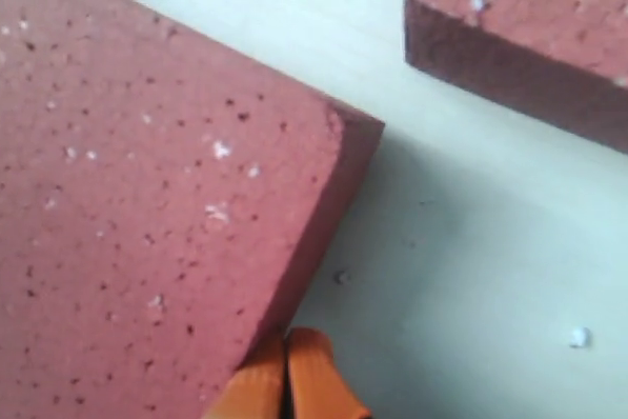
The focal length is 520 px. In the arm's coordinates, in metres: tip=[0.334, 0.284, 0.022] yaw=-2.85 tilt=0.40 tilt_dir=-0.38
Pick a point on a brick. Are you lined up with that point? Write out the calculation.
Brick: at (157, 188)
Spot straight below the gripper: (324, 326)
Error right in the picture ~ -0.020 m
Error up in the picture ~ 0.041 m
Picture right, in the arm's axes = (cos(yaw), sin(yaw)) = (cos(-2.85), sin(-2.85)) = (-0.958, -0.287)
Picture up, in the arm's axes = (-sin(yaw), cos(yaw)) = (0.287, -0.958)
Move = error right * picture right + error up * picture up = -0.020 * (-0.958, -0.287) + 0.041 * (0.287, -0.958) = (0.031, -0.034) m
Goal = tip + move = (0.334, 0.284) + (0.031, -0.034) = (0.365, 0.250) m
Distance to move = sqrt(0.031**2 + (-0.034)**2) = 0.046 m
Lined up (within 0.02 m)? 0.046 >= 0.02, so no
